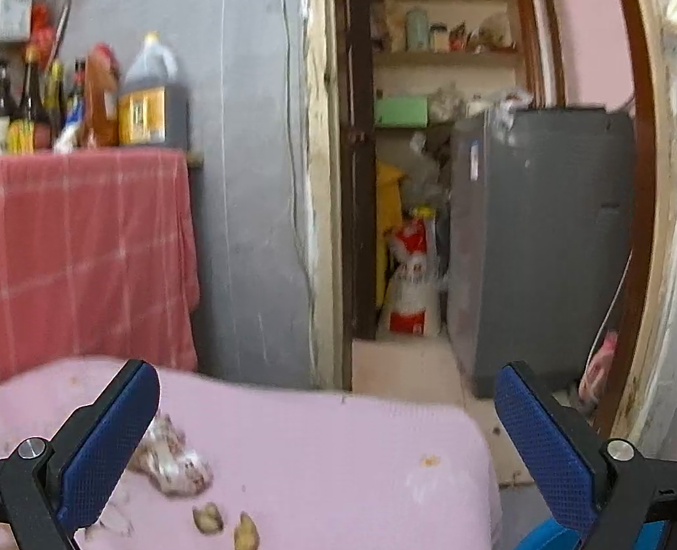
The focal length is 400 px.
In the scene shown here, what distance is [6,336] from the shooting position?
329 millimetres

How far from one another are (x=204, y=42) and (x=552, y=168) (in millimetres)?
909

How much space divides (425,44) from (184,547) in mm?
2075

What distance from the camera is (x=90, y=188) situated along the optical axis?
438 millimetres

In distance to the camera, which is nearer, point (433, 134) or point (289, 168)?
point (289, 168)

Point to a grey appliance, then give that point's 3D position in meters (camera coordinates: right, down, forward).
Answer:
(536,235), at (0.543, -0.100, 1.007)

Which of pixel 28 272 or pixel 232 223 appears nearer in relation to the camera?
pixel 28 272

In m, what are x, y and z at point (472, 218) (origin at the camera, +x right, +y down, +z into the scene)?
(0.406, -0.166, 1.168)

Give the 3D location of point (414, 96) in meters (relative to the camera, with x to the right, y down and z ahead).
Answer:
(0.379, -0.867, 1.809)

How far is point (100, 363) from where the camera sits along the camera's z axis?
390 mm

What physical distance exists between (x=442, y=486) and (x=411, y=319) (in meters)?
1.444

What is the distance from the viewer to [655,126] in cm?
59.3

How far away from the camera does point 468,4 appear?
167.0 centimetres

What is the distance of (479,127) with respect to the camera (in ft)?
3.258

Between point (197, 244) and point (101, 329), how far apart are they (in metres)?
0.321

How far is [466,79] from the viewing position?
5.825ft

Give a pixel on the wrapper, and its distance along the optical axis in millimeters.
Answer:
(172, 455), 234 millimeters

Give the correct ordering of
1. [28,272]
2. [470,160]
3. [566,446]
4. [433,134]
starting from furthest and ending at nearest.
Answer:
[433,134], [470,160], [28,272], [566,446]

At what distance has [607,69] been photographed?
1019mm
